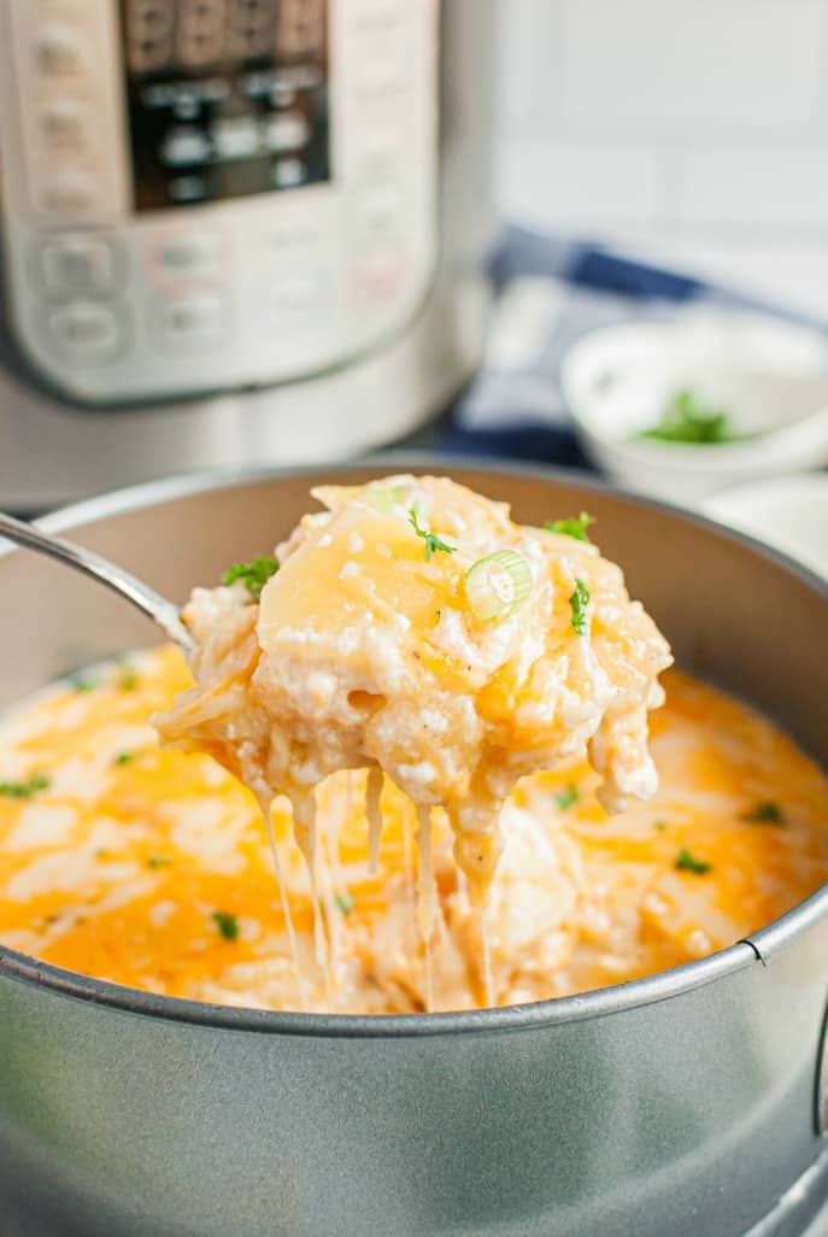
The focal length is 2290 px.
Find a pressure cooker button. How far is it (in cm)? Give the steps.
Position in the image: (78, 265)
Edge pixels: (41, 264), (115, 268)
Span in the image = sqrt((115 - 41)^2 + (268 - 264)^2) = 74 px
Real span ≈ 2.0 cm
Depth = focal length * real span / span in the image = 2290 * 2.0 / 74 = 61.9 cm
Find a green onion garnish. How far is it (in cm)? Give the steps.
Position in the image: (497, 585)
Edge pixels: (475, 616), (520, 555)
Span in the image = sqrt((520 - 475)^2 + (616 - 555)^2) = 76 px
Real span ≈ 1.5 cm
Depth = focal length * real span / span in the image = 2290 * 1.5 / 76 = 45.2 cm
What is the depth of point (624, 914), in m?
0.507
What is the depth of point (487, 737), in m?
0.443
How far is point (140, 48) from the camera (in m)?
0.586
